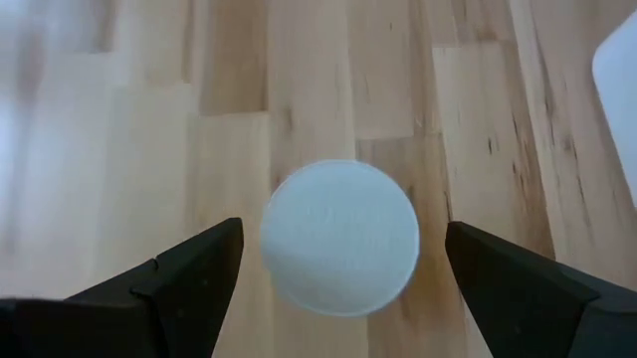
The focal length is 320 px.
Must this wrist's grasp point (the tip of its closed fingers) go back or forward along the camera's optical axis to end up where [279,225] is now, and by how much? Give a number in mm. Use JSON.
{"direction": "back", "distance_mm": 17}

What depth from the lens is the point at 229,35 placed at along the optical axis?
0.182 metres

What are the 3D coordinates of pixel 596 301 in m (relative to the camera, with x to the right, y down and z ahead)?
(0.050, 0.022, 0.058)

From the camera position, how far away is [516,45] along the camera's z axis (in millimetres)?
167

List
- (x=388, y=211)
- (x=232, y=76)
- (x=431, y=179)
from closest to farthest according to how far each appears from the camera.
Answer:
1. (x=388, y=211)
2. (x=431, y=179)
3. (x=232, y=76)

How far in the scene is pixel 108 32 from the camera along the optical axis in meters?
0.188

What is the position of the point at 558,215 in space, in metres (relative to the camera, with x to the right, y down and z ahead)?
(0.110, 0.016, 0.147)

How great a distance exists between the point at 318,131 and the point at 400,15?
80 mm

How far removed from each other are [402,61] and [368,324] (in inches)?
5.22

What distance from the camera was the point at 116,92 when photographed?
0.180m

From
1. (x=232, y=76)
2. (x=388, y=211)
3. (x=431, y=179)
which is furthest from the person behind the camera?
(x=232, y=76)

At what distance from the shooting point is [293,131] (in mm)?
167

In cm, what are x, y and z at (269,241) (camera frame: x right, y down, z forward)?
(-1.5, 1.7, 9.2)

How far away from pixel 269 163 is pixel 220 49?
74mm

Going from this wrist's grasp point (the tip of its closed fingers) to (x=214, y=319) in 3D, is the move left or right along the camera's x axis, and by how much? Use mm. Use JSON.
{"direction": "left", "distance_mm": 39}

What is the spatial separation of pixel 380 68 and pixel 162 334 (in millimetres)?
154

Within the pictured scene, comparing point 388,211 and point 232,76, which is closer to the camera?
point 388,211

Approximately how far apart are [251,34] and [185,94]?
0.050 metres

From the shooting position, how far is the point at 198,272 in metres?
0.075

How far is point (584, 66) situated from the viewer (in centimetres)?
16.1

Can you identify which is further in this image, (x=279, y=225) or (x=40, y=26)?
(x=40, y=26)

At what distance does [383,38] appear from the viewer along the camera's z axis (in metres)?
0.174

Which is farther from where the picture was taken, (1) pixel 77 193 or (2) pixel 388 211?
(1) pixel 77 193

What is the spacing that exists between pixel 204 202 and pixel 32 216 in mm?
94

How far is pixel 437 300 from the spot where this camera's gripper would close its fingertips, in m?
0.064

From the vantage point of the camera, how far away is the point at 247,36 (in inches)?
7.12

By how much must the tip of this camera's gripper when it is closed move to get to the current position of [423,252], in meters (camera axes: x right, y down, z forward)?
(0.037, 0.014, 0.039)
